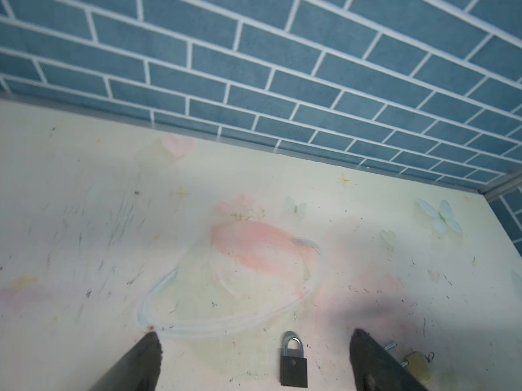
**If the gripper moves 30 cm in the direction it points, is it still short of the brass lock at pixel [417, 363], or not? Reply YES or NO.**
NO

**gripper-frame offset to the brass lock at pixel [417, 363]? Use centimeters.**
23.9 to the right; 23.2 down; 12.6 forward

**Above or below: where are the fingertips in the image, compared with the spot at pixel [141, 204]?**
below

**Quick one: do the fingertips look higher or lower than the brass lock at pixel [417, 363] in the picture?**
higher

